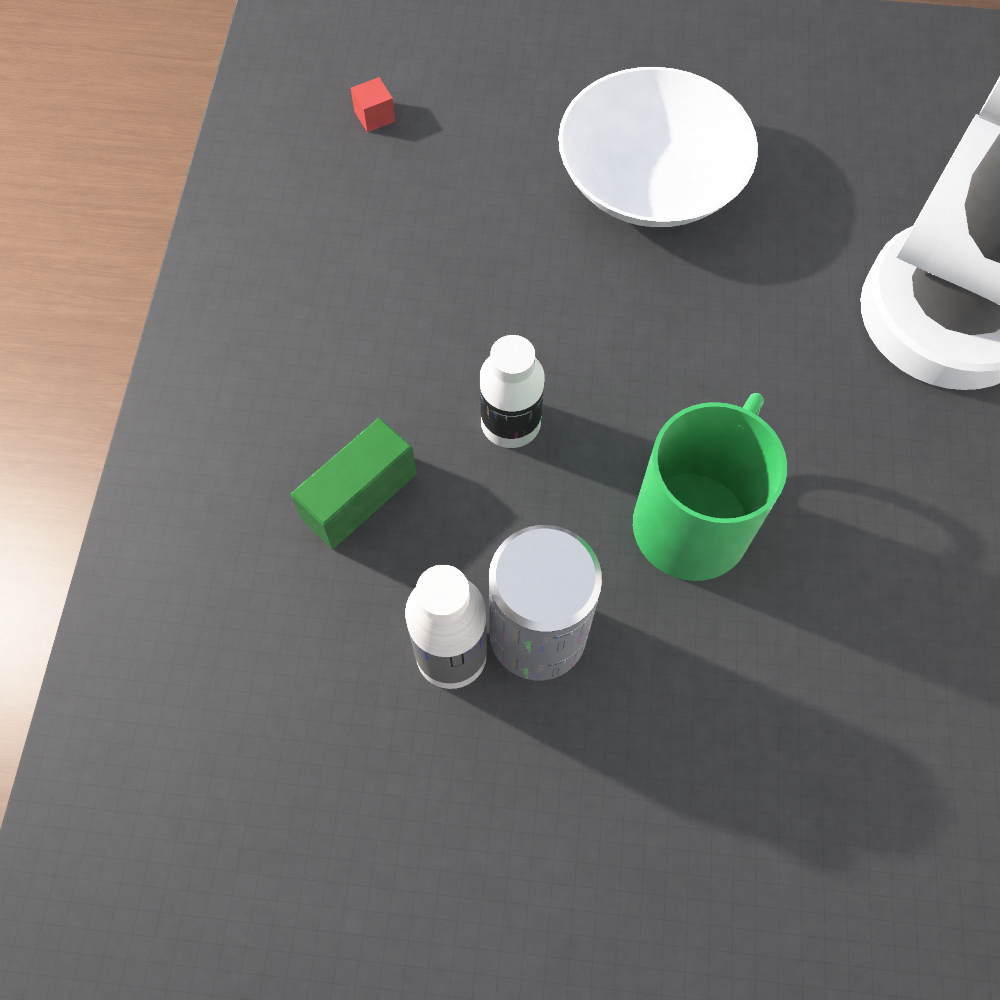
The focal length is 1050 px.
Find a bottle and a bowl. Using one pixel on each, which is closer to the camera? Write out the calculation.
Bottle: pixel (511, 393), depth ≈ 71.5 cm
Bowl: pixel (657, 146), depth ≈ 89.2 cm
Compare the depths: 71.5 < 89.2
Closer to the camera: bottle
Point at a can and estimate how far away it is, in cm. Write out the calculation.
Position in the image: (542, 601)
Opposite edges: (489, 603), (596, 603)
Size in the image = 596 − 489 = 107 px
Real size ≈ 6.2 cm
Distance from the camera = focal length × real size / size in the image = 1050 × 6.2 / 107 = 60.8 cm
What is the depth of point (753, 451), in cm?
70.0
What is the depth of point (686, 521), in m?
0.656
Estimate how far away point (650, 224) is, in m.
0.818
